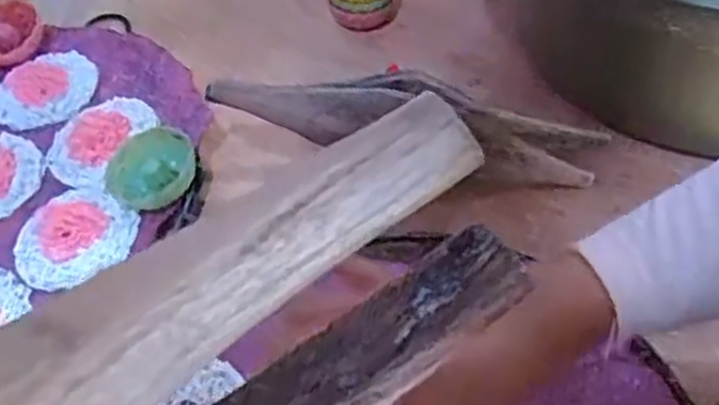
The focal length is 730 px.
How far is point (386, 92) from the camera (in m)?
0.499
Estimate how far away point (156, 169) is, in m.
0.492
